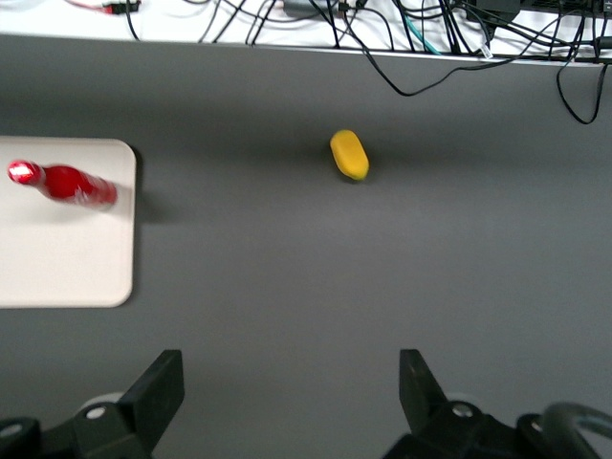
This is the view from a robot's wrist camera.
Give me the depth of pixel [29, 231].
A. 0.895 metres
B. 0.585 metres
B.

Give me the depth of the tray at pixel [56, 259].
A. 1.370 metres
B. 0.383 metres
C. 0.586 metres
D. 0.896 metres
C.

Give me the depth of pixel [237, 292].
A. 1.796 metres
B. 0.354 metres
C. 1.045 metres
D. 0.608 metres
D.

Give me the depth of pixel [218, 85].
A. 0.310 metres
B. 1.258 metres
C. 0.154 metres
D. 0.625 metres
D.

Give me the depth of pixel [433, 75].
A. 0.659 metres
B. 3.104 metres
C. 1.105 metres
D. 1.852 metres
A.

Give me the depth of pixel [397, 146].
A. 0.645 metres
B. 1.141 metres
A.

